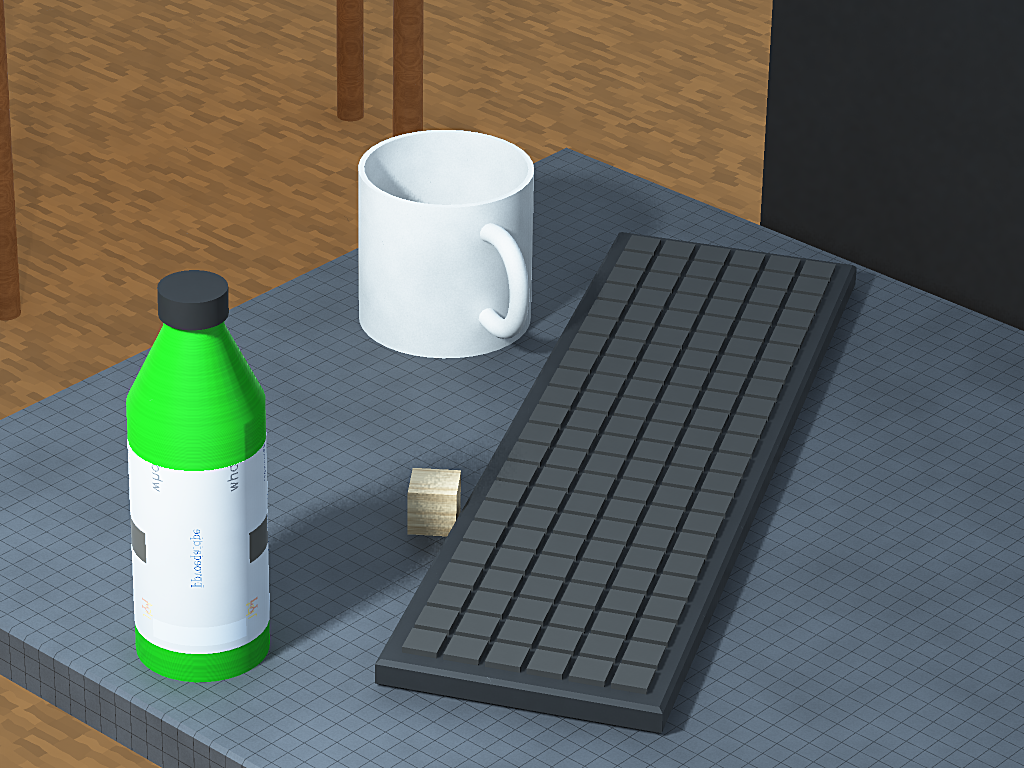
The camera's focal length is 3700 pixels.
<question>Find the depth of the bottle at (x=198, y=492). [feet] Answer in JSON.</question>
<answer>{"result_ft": 5.2}</answer>
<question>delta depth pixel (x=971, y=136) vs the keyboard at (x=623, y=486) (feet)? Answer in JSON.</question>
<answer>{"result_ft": 1.4}</answer>
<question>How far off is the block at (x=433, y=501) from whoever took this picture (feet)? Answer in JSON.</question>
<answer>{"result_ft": 5.7}</answer>
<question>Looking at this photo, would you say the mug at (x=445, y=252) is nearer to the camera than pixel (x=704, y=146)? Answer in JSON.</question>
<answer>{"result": true}</answer>
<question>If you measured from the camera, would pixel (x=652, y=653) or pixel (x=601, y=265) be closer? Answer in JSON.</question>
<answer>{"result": "pixel (x=652, y=653)"}</answer>
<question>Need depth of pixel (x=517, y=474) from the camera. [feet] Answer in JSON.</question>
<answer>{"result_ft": 5.8}</answer>
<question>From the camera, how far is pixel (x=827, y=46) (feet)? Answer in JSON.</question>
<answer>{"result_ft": 7.3}</answer>
